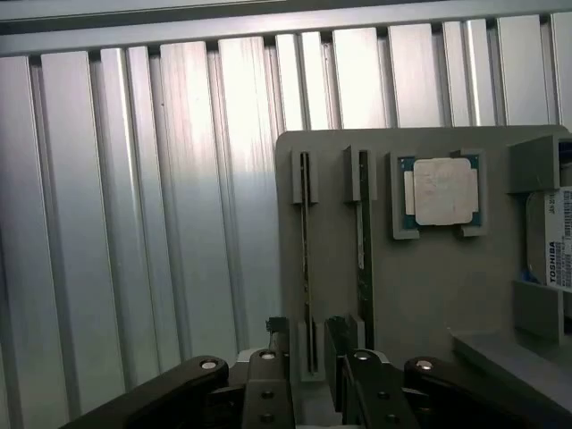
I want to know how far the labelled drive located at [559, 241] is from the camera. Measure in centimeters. Maybe 20.9 cm.
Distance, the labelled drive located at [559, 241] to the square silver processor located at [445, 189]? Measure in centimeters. roughly 7.1 cm
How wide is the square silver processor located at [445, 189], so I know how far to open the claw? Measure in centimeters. I'd say 4.0 cm.
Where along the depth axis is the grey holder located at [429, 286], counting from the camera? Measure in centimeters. Maybe 24.0 cm.
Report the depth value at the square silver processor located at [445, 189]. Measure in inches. It's roughly 8.9 in from the lens.
